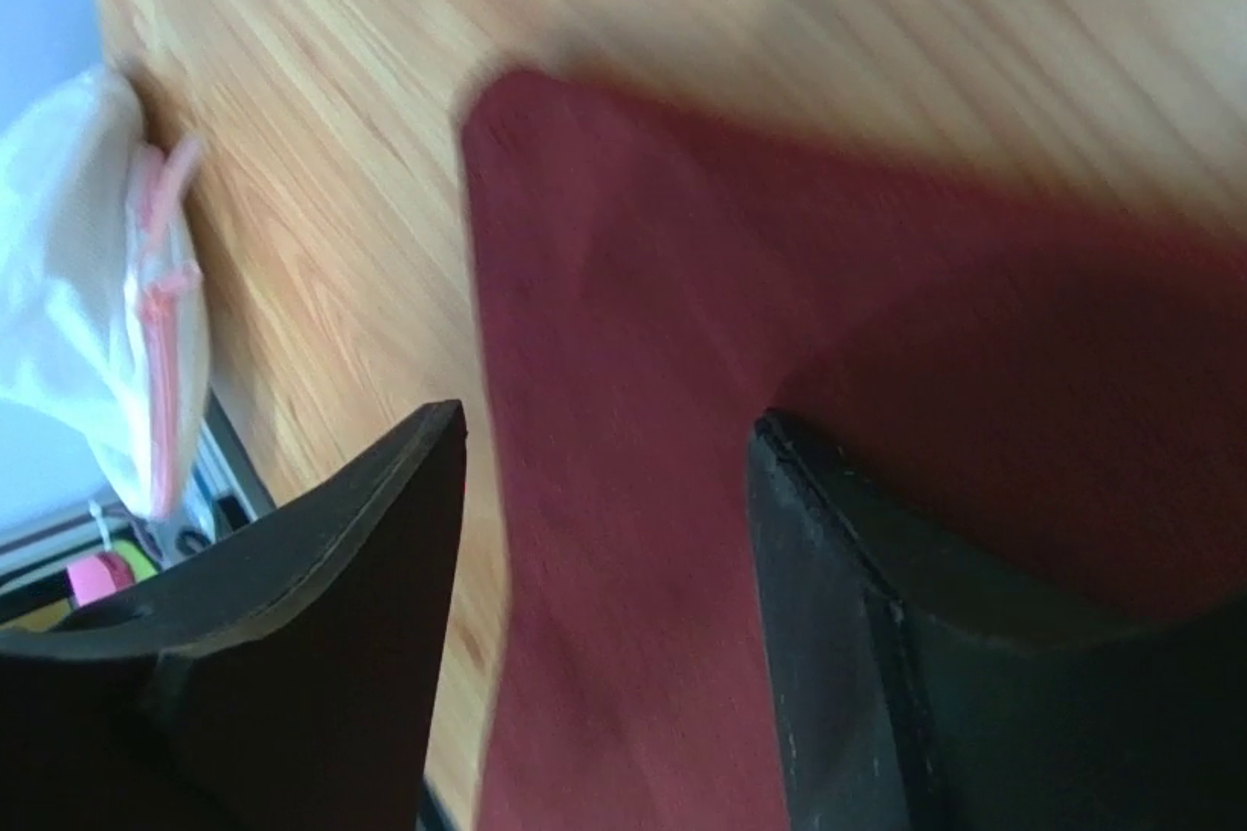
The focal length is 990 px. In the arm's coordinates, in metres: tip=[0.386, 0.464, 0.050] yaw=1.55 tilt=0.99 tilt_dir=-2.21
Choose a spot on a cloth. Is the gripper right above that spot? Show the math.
Cloth: at (1182, 415)
Spot straight below the gripper: (708, 379)
Error right in the image ≈ 0.070 m
Error up in the image ≈ 0.021 m (as if seen from straight overhead; perspective puts the point's pixel below the landing spot)
Image right, in the arm's axes = (cos(yaw), sin(yaw)) = (cos(1.55), sin(1.55)) = (0.021, 1.000)
Image up, in the arm's axes = (-sin(yaw), cos(yaw)) = (-1.000, 0.021)
Move = error right × image right + error up × image up = 0.070 × (0.021, 1.000) + 0.021 × (-1.000, 0.021) = (-0.020, 0.070) m
New position = tip + move = (0.386, 0.464) + (-0.020, 0.070) = (0.366, 0.534) m
Length of the move = √((-0.020)² + 0.070²) = 0.073 m
Lined up (within 0.02 m)? 0.073 ≥ 0.02, so no
